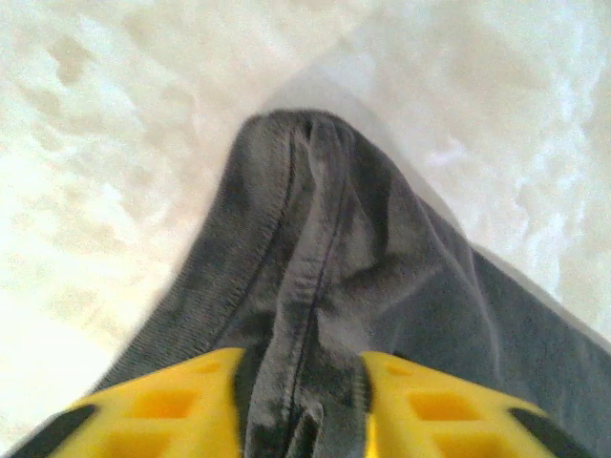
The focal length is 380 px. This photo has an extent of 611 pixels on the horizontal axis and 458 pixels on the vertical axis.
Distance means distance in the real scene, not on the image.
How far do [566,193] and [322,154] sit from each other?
12.1cm

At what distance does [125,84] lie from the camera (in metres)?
0.122

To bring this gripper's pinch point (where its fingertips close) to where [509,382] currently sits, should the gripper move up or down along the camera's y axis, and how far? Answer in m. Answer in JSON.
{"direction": "down", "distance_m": 0.027}

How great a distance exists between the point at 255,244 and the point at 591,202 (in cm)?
15.3

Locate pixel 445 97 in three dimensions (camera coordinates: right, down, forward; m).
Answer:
(0.057, -0.052, 0.146)

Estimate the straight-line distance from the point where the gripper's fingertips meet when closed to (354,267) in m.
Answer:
0.039

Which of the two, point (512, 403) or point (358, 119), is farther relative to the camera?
point (358, 119)

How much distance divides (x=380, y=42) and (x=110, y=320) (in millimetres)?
140

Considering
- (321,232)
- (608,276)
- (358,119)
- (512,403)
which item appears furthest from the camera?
(608,276)

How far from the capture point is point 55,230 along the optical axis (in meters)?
0.123

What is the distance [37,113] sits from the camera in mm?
117

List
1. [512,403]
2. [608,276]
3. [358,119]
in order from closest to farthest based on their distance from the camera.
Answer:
[512,403]
[358,119]
[608,276]

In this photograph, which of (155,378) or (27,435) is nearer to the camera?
(155,378)

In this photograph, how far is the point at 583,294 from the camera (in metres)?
0.175

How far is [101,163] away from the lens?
0.124 m

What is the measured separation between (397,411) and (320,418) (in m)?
0.063

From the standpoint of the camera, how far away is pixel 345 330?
11.8 centimetres

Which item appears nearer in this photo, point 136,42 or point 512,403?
point 512,403

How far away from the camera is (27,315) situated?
12.5 centimetres

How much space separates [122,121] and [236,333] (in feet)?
0.268

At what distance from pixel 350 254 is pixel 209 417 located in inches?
2.68

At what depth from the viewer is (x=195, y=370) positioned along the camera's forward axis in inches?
3.11

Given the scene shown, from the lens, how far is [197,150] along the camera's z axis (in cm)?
12.9

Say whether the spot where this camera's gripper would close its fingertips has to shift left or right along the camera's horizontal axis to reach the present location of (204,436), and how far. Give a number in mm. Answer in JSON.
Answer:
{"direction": "left", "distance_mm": 17}

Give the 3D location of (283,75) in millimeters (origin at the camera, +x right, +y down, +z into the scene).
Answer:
(-6, -55, 132)

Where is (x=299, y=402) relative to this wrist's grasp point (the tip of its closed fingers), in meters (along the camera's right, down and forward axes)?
(-0.001, 0.020, 0.026)

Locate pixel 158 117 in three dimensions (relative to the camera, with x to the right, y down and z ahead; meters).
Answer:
(-0.047, -0.038, 0.125)
